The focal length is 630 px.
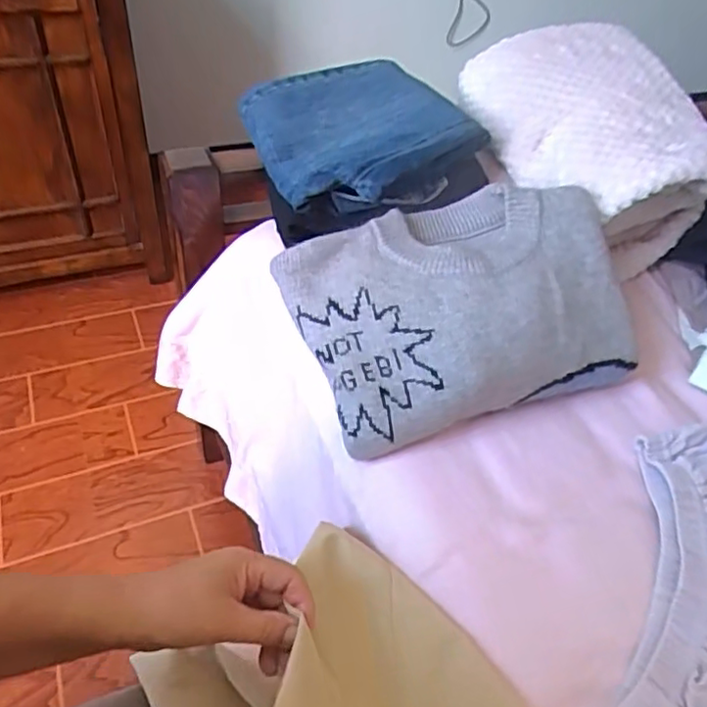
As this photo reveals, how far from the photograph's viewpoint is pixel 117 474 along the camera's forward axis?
1217mm

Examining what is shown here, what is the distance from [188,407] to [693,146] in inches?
27.99

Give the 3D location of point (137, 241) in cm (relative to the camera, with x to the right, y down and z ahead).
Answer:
(-53.8, -27.9, 157.0)

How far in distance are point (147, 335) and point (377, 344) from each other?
3.684 feet

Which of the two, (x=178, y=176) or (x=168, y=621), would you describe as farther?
(x=178, y=176)

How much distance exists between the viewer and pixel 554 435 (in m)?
0.574

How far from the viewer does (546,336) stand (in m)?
0.554

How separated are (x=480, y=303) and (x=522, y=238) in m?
0.099

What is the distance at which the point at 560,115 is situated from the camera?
0.683 metres

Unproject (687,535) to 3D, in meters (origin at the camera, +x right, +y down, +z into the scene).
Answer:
(0.268, 0.146, 0.506)

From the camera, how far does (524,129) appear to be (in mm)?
685

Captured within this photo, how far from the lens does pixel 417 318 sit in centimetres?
55.0

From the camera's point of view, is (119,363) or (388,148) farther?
(119,363)

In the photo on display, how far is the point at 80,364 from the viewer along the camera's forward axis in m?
1.416

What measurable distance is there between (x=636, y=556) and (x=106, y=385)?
117.3cm

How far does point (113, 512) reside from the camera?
116.2 centimetres

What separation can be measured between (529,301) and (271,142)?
351 mm

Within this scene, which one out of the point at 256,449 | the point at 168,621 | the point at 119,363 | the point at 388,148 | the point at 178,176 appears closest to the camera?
the point at 168,621

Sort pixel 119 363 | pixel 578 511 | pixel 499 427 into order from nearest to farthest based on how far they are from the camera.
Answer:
pixel 578 511 → pixel 499 427 → pixel 119 363

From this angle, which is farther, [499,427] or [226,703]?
[499,427]

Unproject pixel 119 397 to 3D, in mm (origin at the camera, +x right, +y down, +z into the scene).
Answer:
(-498, 93, 1343)

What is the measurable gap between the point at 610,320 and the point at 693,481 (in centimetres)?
15.9

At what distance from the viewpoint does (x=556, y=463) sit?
1.809ft
